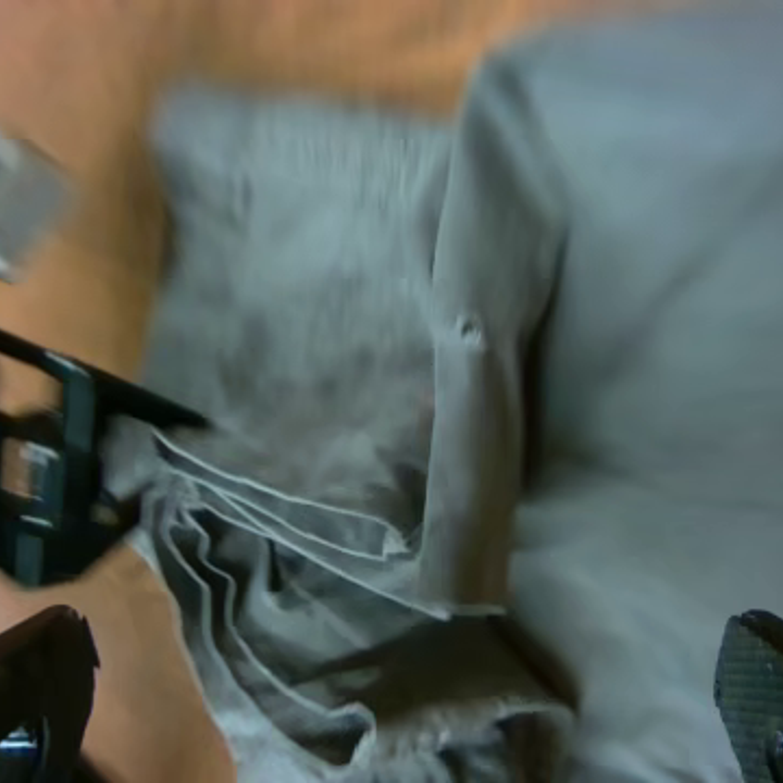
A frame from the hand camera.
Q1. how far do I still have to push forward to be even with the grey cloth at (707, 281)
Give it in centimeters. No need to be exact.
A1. Close to 11 centimeters.

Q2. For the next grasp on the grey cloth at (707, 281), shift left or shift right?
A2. Confirmed: right.

